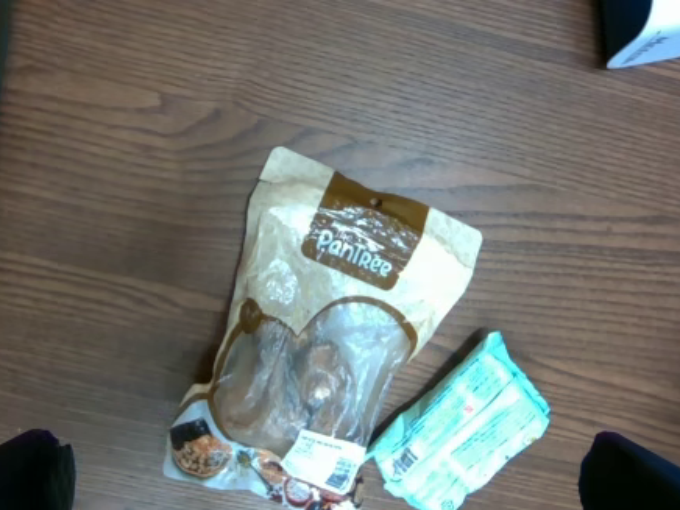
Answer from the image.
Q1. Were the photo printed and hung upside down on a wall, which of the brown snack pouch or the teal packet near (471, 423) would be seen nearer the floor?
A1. the brown snack pouch

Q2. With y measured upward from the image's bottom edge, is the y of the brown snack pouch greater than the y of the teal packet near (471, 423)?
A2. yes

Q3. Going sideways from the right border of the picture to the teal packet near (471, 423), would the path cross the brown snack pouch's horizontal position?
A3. no

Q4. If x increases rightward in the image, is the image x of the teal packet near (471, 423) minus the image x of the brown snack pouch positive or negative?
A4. positive

